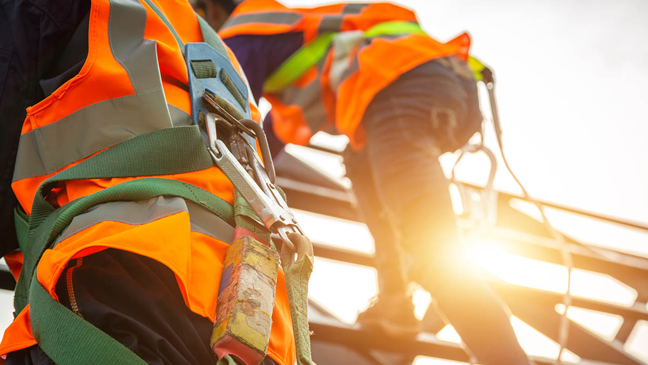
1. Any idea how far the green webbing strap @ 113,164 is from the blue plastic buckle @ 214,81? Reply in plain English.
About 0.199 meters, straight-line.
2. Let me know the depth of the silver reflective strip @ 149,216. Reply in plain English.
0.878 meters.
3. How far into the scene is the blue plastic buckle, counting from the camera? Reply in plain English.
Maybe 1.056 meters.
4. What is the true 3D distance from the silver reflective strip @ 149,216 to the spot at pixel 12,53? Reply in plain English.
About 0.280 meters.
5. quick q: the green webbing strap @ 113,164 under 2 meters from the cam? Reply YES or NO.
YES
